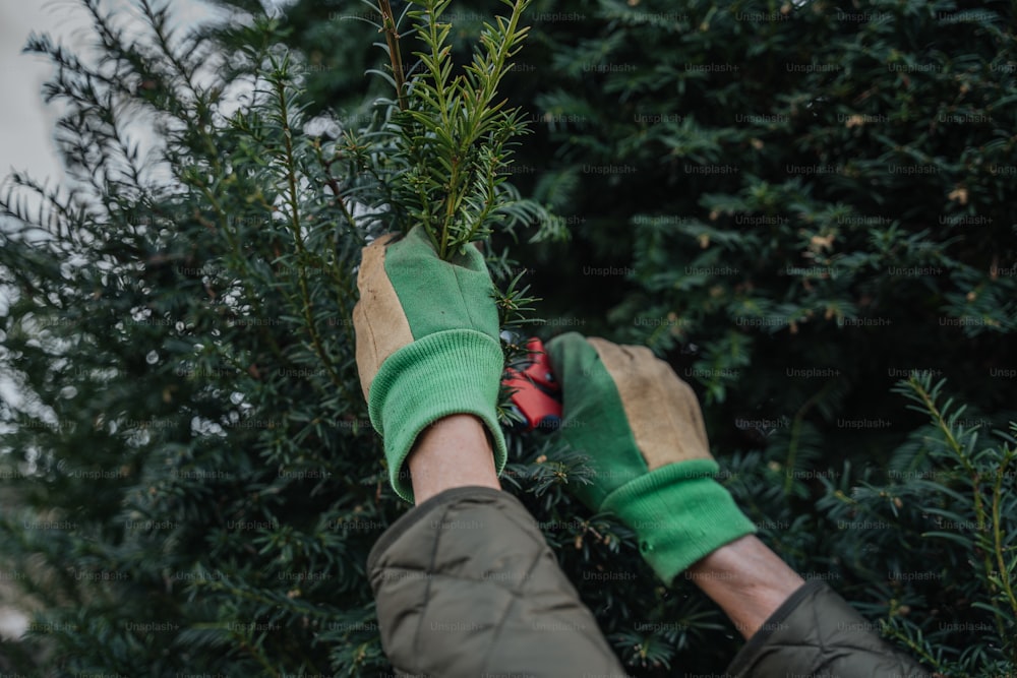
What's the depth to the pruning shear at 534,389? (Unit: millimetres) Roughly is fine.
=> 710
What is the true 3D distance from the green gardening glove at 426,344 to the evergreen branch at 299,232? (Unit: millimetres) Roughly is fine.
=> 124
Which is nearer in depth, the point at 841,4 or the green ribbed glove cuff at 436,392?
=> green ribbed glove cuff at 436,392
